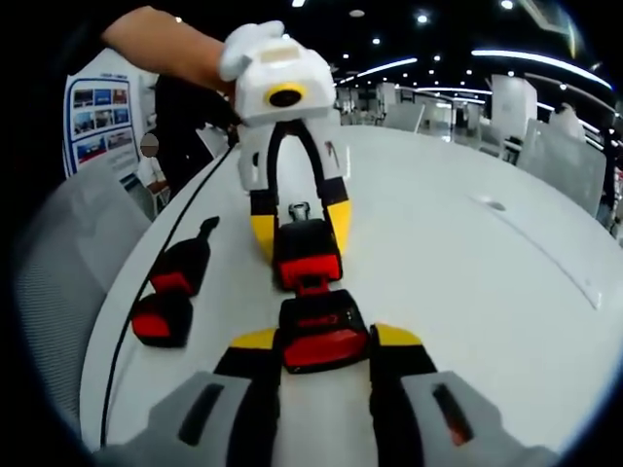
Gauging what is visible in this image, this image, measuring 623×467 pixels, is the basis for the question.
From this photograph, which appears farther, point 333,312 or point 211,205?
point 211,205

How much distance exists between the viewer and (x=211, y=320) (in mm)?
141

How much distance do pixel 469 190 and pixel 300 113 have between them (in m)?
0.36

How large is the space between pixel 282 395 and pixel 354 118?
6.11m

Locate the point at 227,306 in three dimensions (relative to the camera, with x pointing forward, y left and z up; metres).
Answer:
(0.153, 0.076, -0.057)

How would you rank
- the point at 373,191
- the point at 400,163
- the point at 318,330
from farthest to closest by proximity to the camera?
the point at 400,163
the point at 373,191
the point at 318,330

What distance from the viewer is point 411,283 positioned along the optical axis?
15.8 centimetres

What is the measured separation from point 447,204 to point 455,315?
0.20 metres

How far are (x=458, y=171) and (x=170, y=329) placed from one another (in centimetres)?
59.0

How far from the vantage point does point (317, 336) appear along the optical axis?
9.8 cm

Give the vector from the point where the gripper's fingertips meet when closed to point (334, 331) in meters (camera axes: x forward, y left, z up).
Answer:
(-0.026, -0.004, 0.013)

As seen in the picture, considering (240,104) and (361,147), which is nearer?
(240,104)

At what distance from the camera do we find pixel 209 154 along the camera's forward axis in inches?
36.55

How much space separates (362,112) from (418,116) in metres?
4.89

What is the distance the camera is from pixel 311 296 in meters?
0.12

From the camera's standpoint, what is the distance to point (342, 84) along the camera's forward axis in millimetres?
4940

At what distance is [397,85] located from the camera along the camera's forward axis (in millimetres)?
4576

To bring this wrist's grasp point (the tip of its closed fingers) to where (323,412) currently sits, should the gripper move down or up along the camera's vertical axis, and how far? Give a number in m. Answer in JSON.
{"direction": "down", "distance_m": 0.036}

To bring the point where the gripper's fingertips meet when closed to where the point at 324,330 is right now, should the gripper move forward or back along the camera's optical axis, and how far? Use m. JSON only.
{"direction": "back", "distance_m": 0.025}

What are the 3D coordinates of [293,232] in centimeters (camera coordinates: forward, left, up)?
(18.2, 2.2, 0.5)

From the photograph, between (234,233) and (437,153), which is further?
(437,153)

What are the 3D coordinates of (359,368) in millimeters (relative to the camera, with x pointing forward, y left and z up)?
(106, -25, -80)

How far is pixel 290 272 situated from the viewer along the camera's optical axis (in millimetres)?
153

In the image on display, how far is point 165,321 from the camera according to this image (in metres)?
0.11

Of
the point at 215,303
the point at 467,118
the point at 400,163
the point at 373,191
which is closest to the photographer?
the point at 215,303

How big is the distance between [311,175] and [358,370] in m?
0.37

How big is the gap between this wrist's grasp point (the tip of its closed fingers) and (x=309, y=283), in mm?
40
